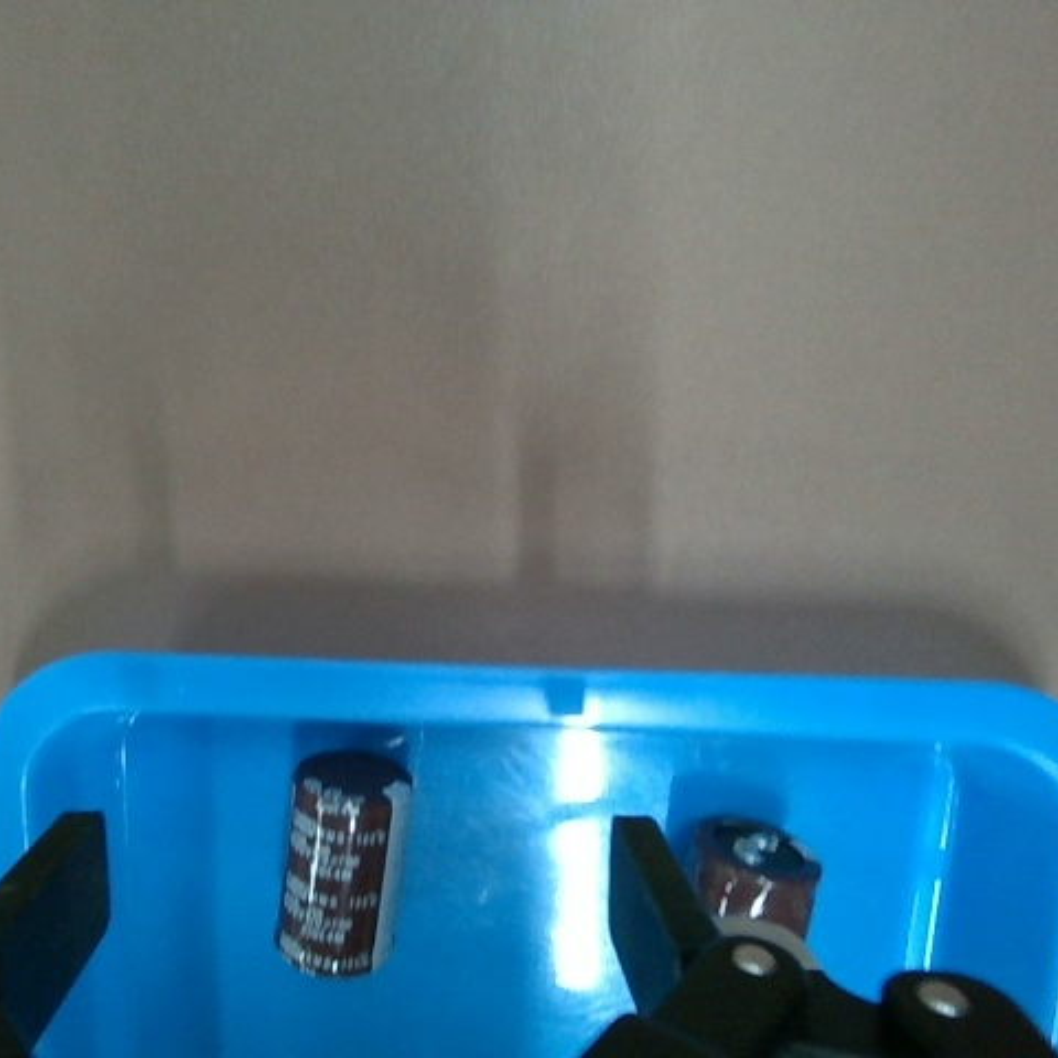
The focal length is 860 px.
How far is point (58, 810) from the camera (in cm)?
20.9
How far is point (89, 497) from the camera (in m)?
0.218
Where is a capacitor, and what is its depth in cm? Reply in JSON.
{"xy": [349, 821], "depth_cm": 19.3}
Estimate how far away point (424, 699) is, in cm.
18.6
